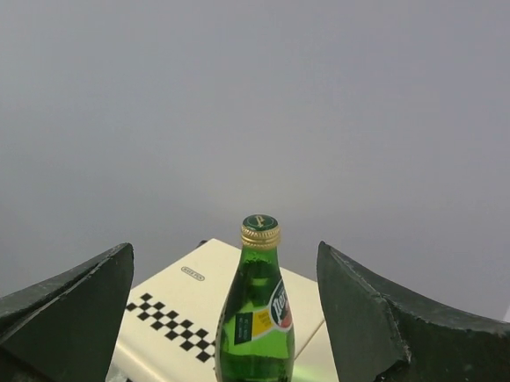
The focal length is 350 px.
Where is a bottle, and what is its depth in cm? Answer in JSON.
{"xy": [255, 342], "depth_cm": 25.9}
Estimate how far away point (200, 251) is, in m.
0.545
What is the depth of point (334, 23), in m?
0.443
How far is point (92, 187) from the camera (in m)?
0.665
